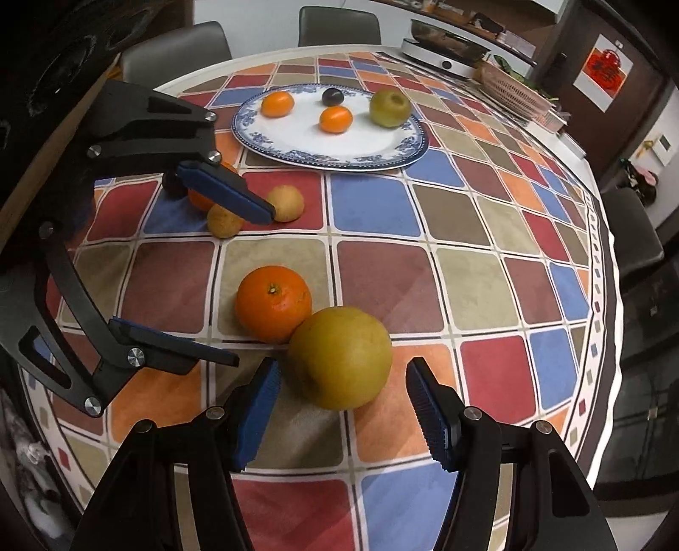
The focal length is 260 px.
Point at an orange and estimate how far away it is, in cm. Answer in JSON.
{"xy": [273, 303], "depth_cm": 11.9}
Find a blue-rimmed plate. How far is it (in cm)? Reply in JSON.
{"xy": [296, 156], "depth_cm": 19.6}
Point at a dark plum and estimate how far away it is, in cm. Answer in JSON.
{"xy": [171, 184], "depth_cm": 16.0}
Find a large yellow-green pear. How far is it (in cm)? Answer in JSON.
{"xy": [340, 357], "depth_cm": 10.2}
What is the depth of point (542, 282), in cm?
20.3
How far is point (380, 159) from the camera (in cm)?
21.2
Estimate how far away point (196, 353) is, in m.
0.091
